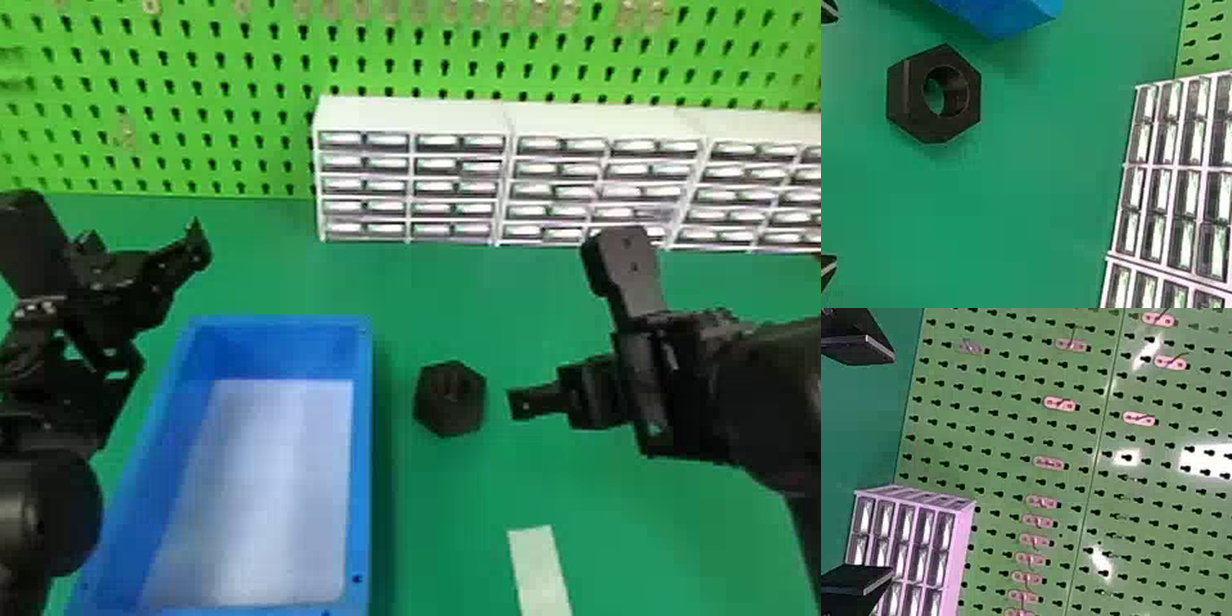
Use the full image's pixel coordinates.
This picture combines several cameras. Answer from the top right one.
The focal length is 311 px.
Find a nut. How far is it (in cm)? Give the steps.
Position in the image: (914, 99)
Opposite edges: (933, 48), (933, 142)
Size in the image = 142 - 48 = 94 px
Actual size ≈ 9.0 cm
Depth = focal length · actual size / size in the image = 311 · 9.0 / 94 = 29.8 cm
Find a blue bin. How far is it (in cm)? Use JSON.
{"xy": [999, 7], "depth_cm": 32.2}
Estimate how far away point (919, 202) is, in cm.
33.1
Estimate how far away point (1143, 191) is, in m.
0.528
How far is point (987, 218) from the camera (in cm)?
38.7
